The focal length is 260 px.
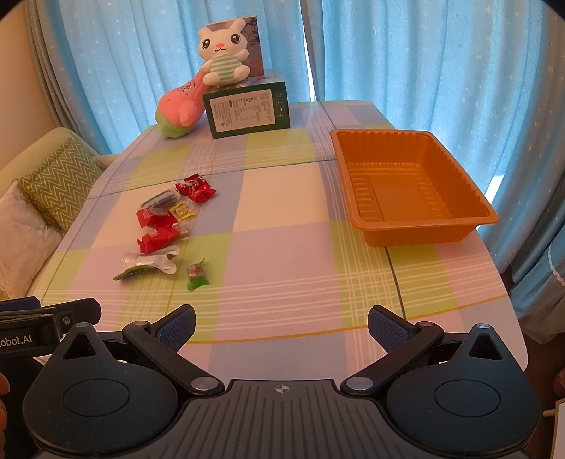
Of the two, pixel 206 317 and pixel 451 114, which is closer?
pixel 206 317

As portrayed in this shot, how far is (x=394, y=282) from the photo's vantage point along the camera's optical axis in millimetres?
307

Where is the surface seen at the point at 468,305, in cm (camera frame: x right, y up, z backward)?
(23.5, -7.6, -26.5)

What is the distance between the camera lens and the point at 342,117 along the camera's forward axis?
66.1 centimetres

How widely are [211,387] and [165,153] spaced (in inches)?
27.42

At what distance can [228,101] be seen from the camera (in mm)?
569

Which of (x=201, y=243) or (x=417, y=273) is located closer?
(x=417, y=273)

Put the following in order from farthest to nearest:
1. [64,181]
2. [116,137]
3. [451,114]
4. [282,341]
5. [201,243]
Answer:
[116,137] → [64,181] → [451,114] → [201,243] → [282,341]

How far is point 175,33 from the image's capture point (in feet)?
2.31

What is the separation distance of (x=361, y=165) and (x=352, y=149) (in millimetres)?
36

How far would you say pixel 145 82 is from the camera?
0.90 m

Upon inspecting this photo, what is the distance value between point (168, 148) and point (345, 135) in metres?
0.47

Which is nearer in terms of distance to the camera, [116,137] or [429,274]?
[429,274]

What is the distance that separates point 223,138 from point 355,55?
54.0cm

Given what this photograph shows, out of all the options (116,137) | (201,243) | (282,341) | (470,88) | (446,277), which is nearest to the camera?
(282,341)

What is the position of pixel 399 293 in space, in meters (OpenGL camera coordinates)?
(0.143, -0.059, -0.295)

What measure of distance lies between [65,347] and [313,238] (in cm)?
33.6

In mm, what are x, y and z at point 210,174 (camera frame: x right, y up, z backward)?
(-145, 144, -520)

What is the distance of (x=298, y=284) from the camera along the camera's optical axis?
32.4 cm

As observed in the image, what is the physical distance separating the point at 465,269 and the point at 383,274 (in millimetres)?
125

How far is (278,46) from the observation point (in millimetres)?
676

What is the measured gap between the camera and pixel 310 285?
0.32m

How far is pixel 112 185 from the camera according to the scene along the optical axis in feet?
1.84
